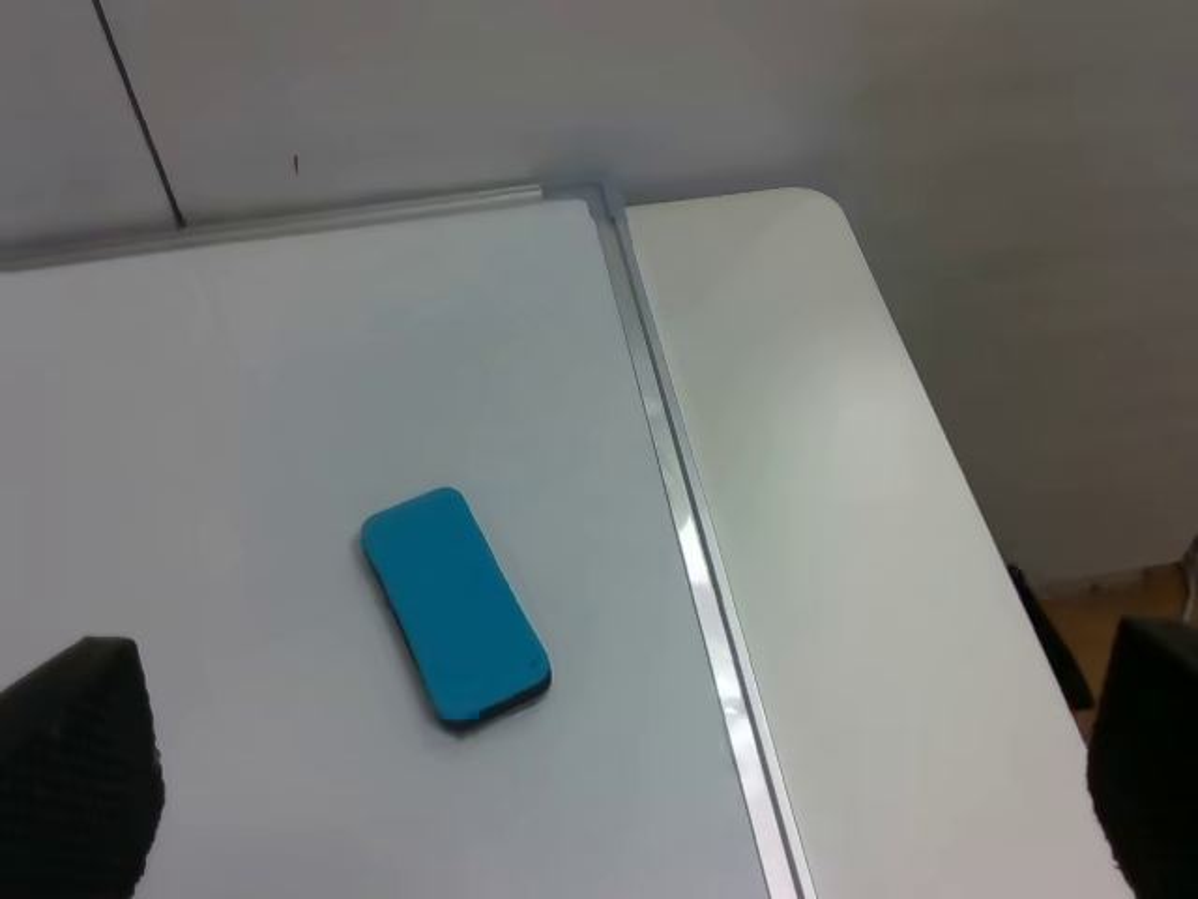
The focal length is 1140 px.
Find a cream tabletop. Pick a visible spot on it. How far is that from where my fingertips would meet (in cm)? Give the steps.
Where the fingertips would meet: at (626, 734), depth ≈ 12.0 cm
Cream tabletop: at (843, 525), depth ≈ 54.7 cm
Forward = object depth - fingertip depth = 54.7 - 12.0 = 42.7 cm
Right of the fingertips ≈ 11.3 cm
Down from the fingertips ≈ 0.6 cm
Total distance = sqrt(forward^2 + right^2 + down^2) = sqrt(42.7^2 + 11.3^2 + 0.6^2) = 44.2 cm
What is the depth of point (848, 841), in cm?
45.6
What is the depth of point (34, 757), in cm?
9.6
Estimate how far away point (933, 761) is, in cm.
47.6
